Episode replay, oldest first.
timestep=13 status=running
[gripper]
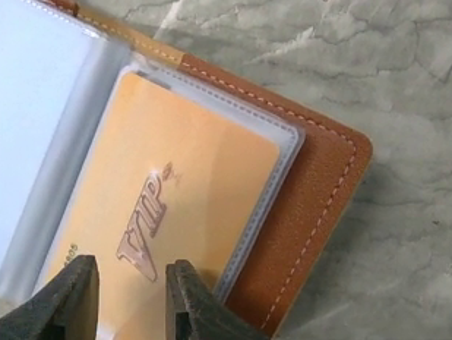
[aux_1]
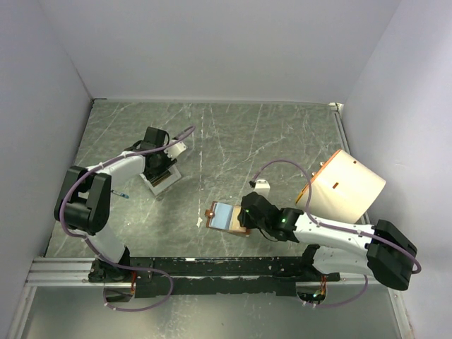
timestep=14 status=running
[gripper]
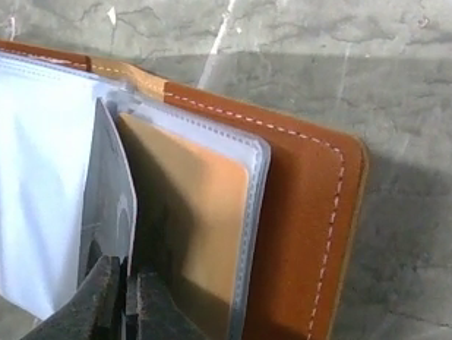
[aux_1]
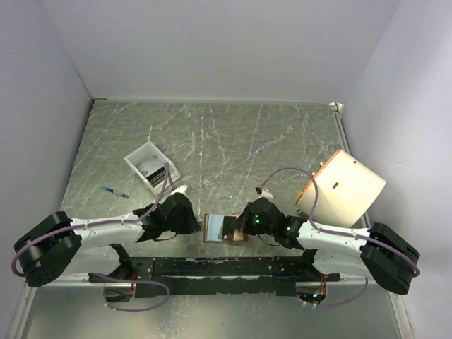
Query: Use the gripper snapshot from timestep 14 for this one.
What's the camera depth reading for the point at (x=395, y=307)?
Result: around 13.8 centimetres
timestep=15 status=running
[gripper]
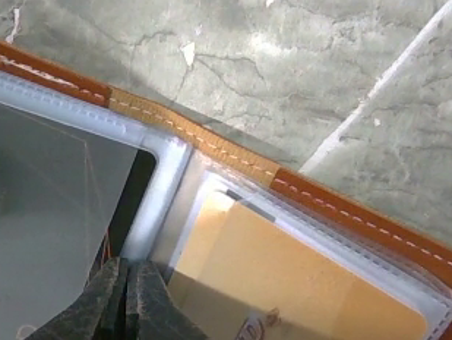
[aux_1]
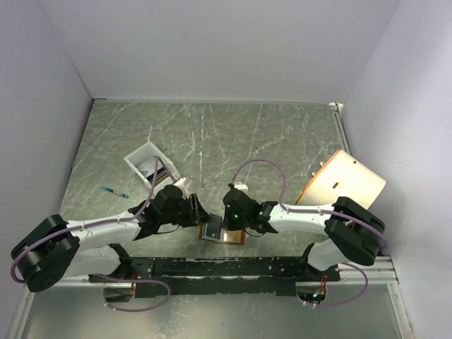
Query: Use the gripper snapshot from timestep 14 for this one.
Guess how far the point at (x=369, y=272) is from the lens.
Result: around 14.0 centimetres
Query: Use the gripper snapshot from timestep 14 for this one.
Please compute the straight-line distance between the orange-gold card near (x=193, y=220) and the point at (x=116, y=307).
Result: around 3.4 centimetres
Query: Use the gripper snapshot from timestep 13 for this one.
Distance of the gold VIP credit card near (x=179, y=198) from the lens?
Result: around 15.8 centimetres
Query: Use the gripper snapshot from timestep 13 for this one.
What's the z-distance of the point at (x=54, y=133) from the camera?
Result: around 17.4 centimetres
